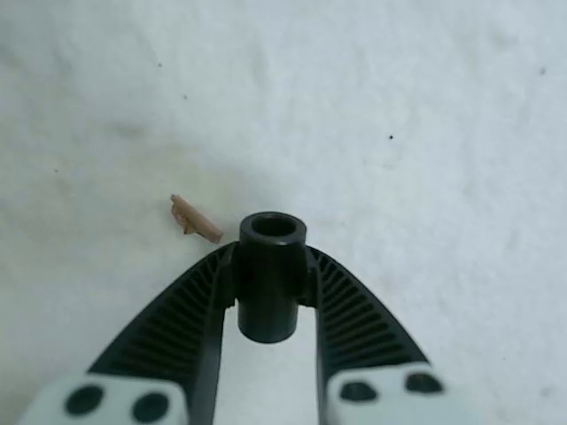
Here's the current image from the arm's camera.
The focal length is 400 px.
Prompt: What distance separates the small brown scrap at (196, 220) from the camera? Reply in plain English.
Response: From the viewpoint of this photo, the small brown scrap at (196, 220) is 13.9 cm away.

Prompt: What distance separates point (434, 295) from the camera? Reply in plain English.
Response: From the viewpoint of this photo, point (434, 295) is 14.9 cm away.

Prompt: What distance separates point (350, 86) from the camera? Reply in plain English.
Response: From the viewpoint of this photo, point (350, 86) is 13.1 cm away.

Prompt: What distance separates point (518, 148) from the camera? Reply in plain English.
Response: From the viewpoint of this photo, point (518, 148) is 13.7 cm away.

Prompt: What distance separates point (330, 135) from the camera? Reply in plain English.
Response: From the viewpoint of this photo, point (330, 135) is 13.5 cm away.

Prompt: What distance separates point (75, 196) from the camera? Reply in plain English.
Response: From the viewpoint of this photo, point (75, 196) is 13.7 cm away.

